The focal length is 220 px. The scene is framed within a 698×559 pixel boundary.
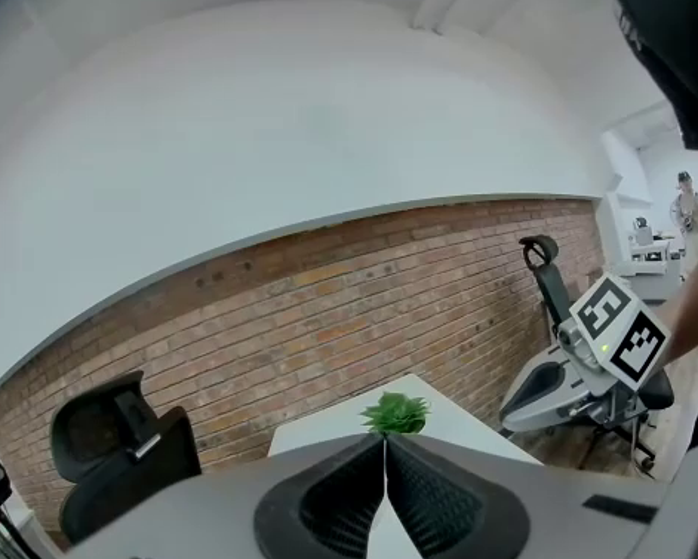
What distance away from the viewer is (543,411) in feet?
0.486

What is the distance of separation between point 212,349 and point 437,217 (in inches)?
44.80

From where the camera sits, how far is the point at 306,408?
2.619ft

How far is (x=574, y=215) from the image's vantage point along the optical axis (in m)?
1.422

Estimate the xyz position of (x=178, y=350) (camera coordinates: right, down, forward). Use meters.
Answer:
(-0.662, 0.243, 0.741)

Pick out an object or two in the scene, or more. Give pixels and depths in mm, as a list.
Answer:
- small green potted plant [396, 414]: 396 mm

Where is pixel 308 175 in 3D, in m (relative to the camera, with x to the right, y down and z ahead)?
(-0.147, -0.373, 0.796)

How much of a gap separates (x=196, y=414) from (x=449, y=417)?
0.924 metres

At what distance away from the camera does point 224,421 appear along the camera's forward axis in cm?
72.7

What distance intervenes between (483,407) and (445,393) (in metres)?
0.311

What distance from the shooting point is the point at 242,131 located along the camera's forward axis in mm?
764

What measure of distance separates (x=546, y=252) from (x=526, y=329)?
626mm

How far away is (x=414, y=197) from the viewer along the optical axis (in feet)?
2.870

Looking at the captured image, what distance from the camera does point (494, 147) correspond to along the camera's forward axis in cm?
102.9

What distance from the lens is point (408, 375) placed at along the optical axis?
84.0 cm

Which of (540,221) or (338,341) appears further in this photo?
(540,221)

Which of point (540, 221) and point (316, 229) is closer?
point (316, 229)

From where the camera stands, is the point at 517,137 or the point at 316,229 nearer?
the point at 316,229
